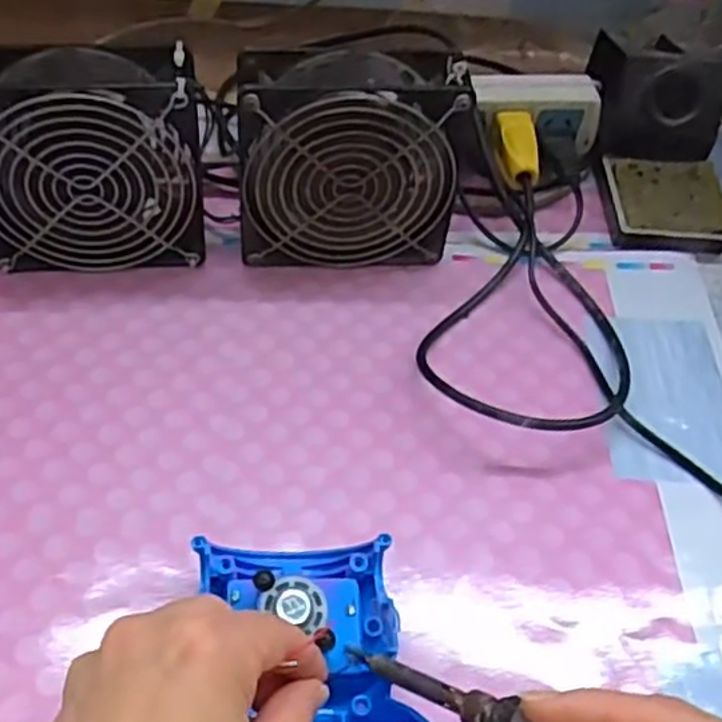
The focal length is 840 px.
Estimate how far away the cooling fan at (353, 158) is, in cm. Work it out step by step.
Edge pixels: (238, 157), (458, 157)
Actual span ≈ 12.1 cm
Apparent span = 458 − 238 = 220 px
Distance = focal length × actual span / apparent span = 840 × 12.1 / 220 = 46.2 cm
